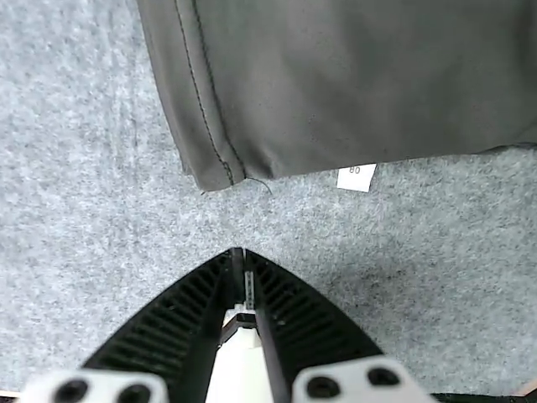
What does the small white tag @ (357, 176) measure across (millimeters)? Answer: around 11mm
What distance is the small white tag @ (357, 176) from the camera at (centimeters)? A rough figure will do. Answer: around 18cm
